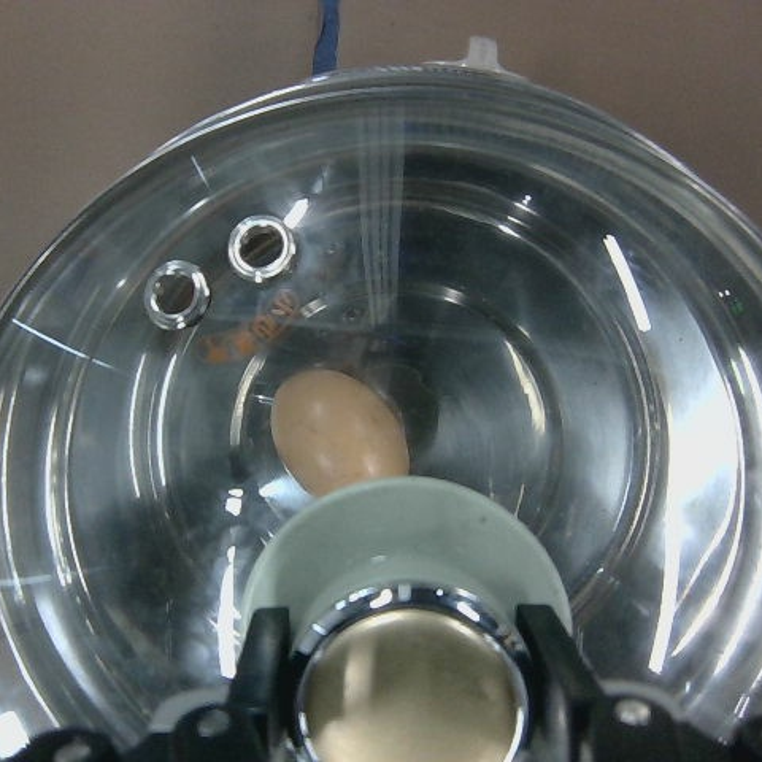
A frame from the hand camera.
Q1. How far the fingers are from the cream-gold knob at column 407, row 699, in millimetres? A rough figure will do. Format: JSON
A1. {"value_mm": 34}

